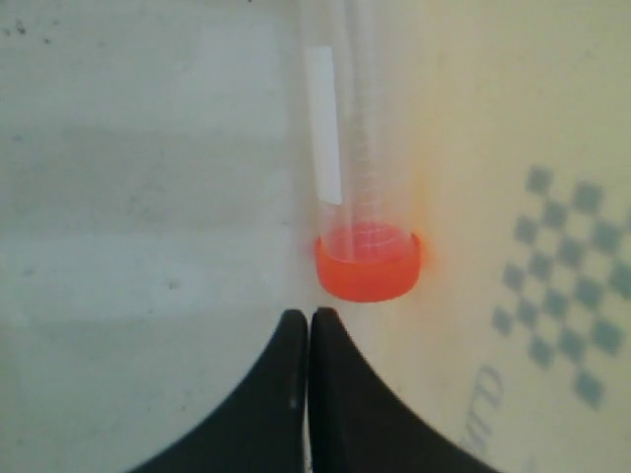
the surface at (346, 209) depth value: 14.8 centimetres
distant one of the surface at (234, 235), the surface at (35, 44): The surface at (234, 235)
the orange-red cap seen at (370, 268) z-depth: 15.0 centimetres
distance camera to the surface at (58, 372): 15.9 centimetres
depth at the surface at (440, 199): 15.2 centimetres
the surface at (183, 276) depth (from camera): 16.1 centimetres
the surface at (534, 290) depth: 12.2 centimetres
Distance (the orange-red cap seen at (370, 268), the surface at (35, 44)): 11.1 centimetres
